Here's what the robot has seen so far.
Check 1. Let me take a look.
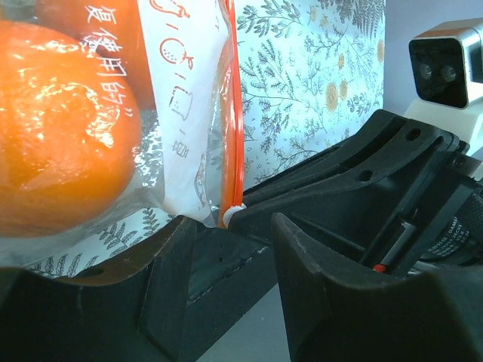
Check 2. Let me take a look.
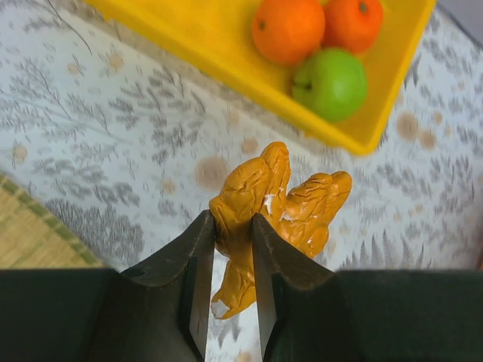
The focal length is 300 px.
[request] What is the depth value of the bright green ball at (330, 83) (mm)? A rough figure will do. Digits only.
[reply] 300
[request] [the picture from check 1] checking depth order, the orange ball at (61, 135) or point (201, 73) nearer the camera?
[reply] orange ball at (61, 135)
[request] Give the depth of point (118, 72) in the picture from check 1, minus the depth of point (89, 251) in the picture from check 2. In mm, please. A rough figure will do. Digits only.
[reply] -185
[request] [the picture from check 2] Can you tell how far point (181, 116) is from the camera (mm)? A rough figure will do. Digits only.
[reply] 327
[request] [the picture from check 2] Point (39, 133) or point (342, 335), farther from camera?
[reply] point (39, 133)
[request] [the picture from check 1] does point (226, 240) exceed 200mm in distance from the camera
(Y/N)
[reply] Y
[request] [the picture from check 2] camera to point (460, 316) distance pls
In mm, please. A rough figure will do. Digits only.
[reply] 30
